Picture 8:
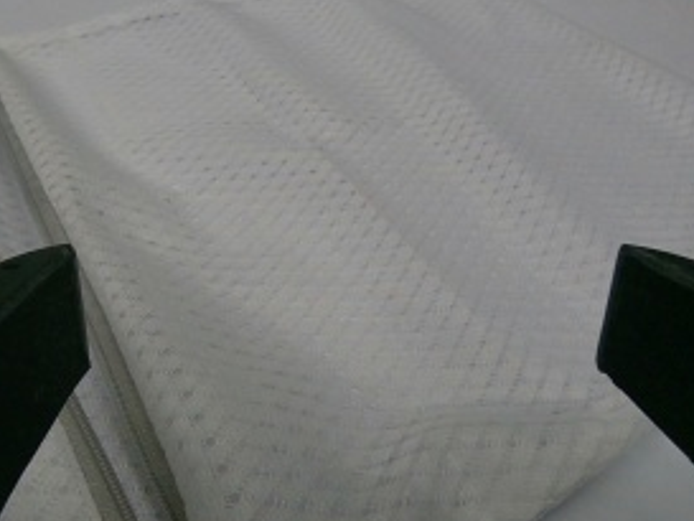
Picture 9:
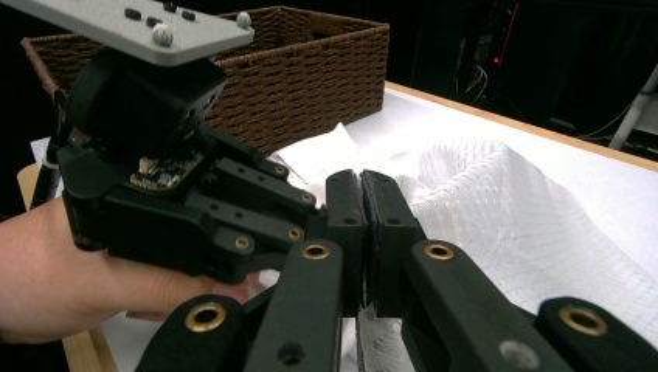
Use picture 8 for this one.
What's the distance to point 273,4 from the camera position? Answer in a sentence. It's roughly 29.8cm from the lens.
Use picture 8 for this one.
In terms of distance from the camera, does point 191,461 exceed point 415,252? No.
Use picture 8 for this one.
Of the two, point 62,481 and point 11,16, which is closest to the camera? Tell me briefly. Looks like point 62,481.
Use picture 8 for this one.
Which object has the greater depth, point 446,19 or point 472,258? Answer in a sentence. Point 446,19 is further away.
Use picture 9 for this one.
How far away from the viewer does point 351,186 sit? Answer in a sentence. The depth is 10.0cm.
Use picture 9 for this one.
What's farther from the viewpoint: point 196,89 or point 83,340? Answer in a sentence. Point 83,340 is the more distant one.
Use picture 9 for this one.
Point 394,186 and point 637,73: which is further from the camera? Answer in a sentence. That's point 637,73.
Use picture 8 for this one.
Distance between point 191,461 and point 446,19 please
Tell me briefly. About 26.8cm.
